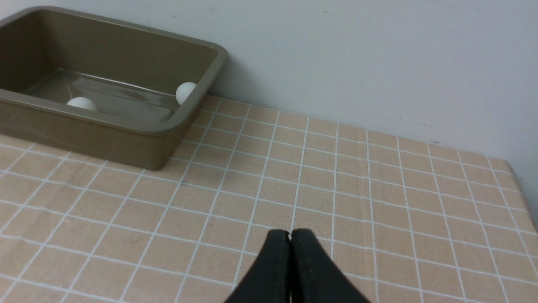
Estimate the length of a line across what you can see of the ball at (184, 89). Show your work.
Physical span ≈ 3.3 cm
Opposite edges: (176, 100), (190, 82)
Apparent span = √((190 − 176)² + (100 − 82)²) = 23 px
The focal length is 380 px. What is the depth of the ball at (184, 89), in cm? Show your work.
Depth = focal length × physical span ÷ apparent span = 380 × 3.3 ÷ 23 = 54.5 cm
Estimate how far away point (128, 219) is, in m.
0.412
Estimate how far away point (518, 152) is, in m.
0.591
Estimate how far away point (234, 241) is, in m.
0.410
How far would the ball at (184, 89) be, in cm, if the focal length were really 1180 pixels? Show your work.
Depth = focal length × physical span ÷ apparent span = 1180 × 3.3 ÷ 23 = 169.3 cm
